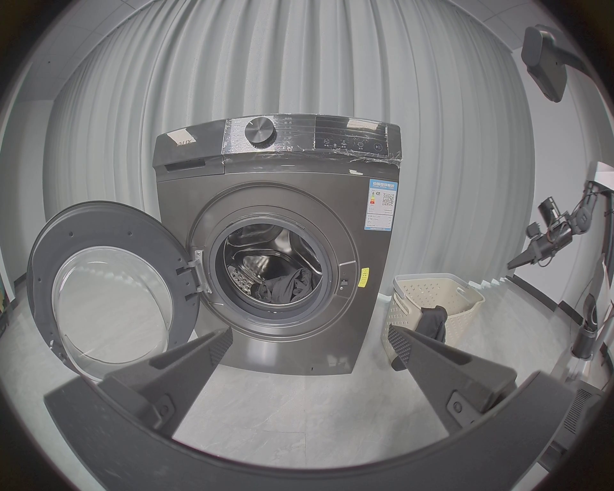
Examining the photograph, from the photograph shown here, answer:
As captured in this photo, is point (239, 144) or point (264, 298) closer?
point (239, 144)

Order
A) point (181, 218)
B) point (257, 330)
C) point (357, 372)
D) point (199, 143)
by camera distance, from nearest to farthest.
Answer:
point (199, 143) → point (181, 218) → point (257, 330) → point (357, 372)

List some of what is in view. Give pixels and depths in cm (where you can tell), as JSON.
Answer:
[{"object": "black garment", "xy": [433, 322], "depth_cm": 42.2}, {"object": "silver washing machine", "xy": [281, 160], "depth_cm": 31.1}, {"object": "cream laundry basket", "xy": [469, 300]}]

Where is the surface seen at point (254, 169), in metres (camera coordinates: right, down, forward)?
(-0.108, -0.156, 0.317)

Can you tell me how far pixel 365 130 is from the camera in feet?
0.95

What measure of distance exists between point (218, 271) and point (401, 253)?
100.7 cm

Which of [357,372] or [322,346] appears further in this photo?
[357,372]

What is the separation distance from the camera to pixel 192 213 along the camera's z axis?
0.35 meters

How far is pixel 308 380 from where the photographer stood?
549 millimetres

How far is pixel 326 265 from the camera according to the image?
39.5 cm

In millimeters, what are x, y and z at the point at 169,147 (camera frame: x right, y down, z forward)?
(-329, -234, 291)

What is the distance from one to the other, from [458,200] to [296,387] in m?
1.40

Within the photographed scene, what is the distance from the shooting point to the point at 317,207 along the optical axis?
1.151ft

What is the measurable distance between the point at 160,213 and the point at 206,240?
0.523ft

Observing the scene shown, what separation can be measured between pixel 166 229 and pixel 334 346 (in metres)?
0.59

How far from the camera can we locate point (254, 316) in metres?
0.46

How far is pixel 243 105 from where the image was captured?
0.71 meters

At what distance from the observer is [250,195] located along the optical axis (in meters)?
0.35
